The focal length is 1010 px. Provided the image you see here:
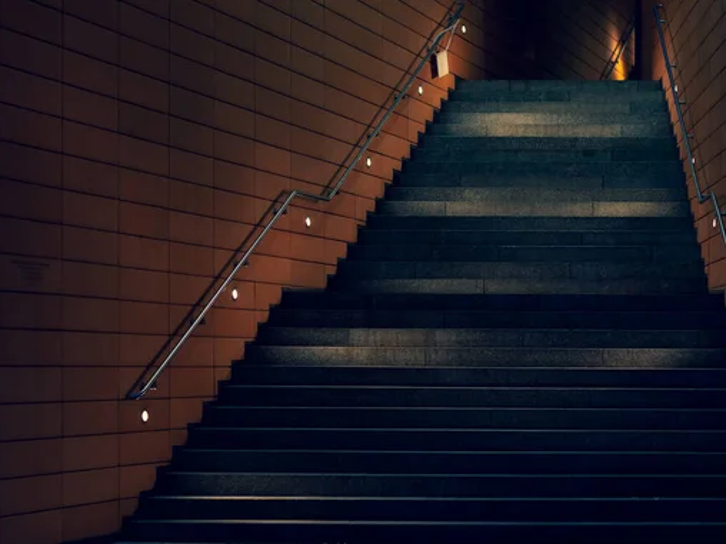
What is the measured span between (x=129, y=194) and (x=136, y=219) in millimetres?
157

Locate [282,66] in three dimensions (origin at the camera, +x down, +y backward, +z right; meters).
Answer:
(-1.56, -7.70, -0.61)

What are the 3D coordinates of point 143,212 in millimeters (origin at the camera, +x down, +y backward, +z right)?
(-376, -6365, -1373)

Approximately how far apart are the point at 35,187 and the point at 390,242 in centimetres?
335

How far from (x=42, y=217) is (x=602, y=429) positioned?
3.60 meters

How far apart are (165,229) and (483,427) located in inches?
94.6

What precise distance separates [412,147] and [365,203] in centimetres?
109

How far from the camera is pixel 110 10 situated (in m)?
6.16

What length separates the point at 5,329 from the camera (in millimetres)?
5406

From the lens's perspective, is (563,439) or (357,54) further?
(357,54)

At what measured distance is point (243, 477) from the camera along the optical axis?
6102 millimetres

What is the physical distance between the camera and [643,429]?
6324 millimetres

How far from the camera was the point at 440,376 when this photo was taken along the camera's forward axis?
6.77 meters

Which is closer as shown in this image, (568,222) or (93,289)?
(93,289)

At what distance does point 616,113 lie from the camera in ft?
31.9

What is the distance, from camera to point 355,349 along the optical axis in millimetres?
7031

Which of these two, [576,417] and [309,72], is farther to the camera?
[309,72]

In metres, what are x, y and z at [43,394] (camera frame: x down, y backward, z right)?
(0.68, -5.62, -1.76)

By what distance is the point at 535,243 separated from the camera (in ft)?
26.1

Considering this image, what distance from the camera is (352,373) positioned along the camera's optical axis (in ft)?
22.5

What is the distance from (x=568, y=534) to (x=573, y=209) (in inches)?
136
